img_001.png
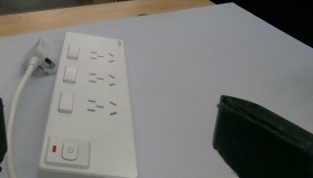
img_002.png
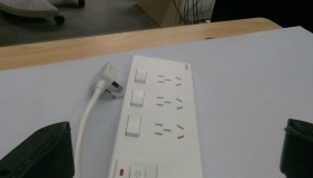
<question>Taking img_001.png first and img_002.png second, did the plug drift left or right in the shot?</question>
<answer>Right.</answer>
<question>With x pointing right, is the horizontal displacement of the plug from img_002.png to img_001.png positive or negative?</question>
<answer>Negative.</answer>
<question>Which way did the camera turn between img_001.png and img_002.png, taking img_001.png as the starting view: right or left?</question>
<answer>Left.</answer>
